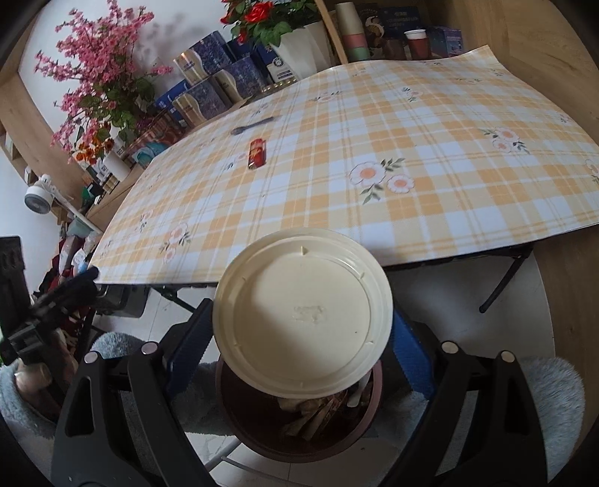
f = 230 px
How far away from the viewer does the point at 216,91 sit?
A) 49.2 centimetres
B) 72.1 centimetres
B
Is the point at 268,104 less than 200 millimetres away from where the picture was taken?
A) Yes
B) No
B
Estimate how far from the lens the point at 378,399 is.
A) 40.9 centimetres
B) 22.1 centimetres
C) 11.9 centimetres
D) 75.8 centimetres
B
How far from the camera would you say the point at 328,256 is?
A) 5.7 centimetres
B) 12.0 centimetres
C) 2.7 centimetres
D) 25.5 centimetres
B
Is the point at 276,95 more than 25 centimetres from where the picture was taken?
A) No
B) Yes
B
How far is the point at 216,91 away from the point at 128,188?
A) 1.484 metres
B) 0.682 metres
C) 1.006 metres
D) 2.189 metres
B
